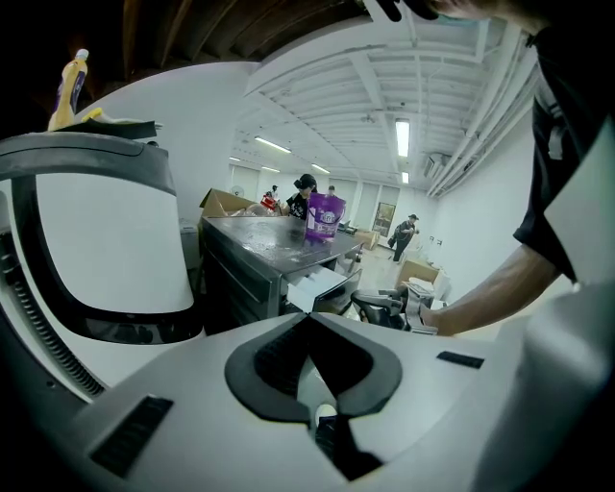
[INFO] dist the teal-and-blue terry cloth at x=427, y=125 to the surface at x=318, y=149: teal-and-blue terry cloth not visible
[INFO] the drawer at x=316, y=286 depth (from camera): 0.32m
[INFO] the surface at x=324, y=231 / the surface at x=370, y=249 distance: 4.70m
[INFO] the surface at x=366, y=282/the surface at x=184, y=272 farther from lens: the surface at x=366, y=282
